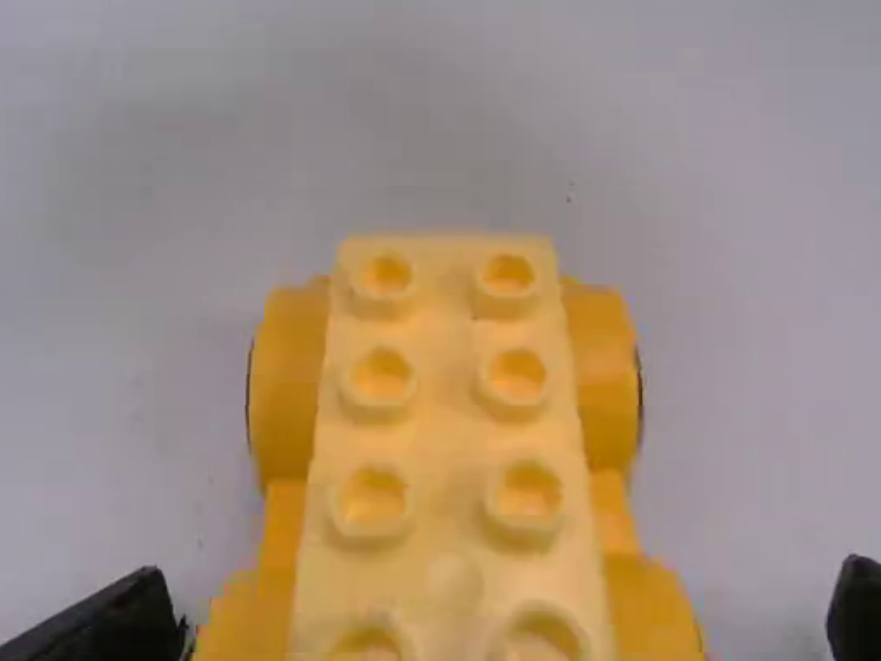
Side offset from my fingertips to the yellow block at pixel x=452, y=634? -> 5 millimetres left
